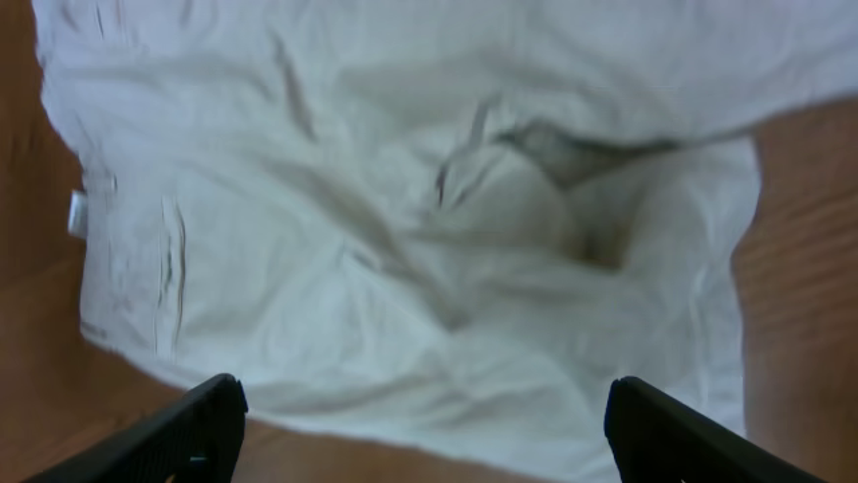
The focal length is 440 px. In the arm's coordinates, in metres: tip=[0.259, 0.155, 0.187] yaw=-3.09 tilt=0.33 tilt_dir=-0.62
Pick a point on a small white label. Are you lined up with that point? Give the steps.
Small white label: pixel (78, 209)
Spot straight below the gripper: (507, 228)
Error right in the picture ~ -0.386 m
Error up in the picture ~ -0.006 m (measured parallel to the ground, though from here the point appears above the landing spot)
Picture right, in the arm's axes = (cos(yaw), sin(yaw)) = (cos(-3.09), sin(-3.09)) = (-0.999, -0.052)
Picture up, in the arm's axes = (-sin(yaw), cos(yaw)) = (0.052, -0.999)
Move = error right * picture right + error up * picture up = -0.386 * (-0.999, -0.052) + (-0.006) * (0.052, -0.999) = (0.385, 0.026) m
New position = tip + move = (0.259, 0.155) + (0.385, 0.026) = (0.644, 0.181) m
Distance to move = sqrt(0.385**2 + 0.026**2) = 0.386 m
Lined up (within 0.02 m)? 0.386 >= 0.02, so no
